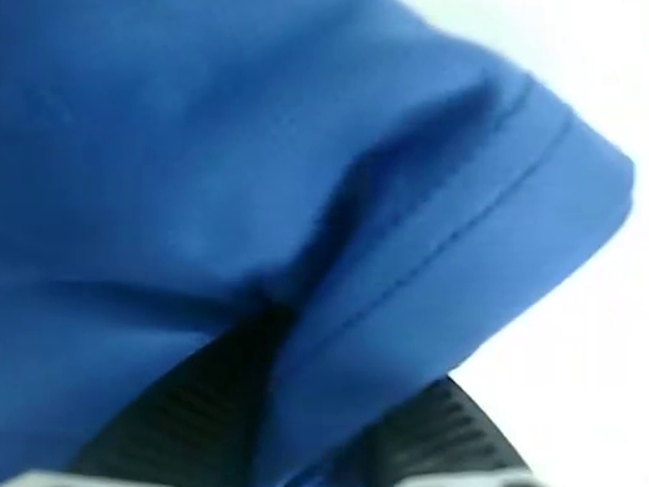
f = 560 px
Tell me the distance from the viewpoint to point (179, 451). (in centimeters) 8.7 cm
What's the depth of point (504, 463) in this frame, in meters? 0.084 m
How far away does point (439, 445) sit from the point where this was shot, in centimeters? 8.6 cm
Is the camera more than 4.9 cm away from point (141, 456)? yes
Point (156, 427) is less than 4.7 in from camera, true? yes
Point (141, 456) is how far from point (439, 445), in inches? 1.8 in
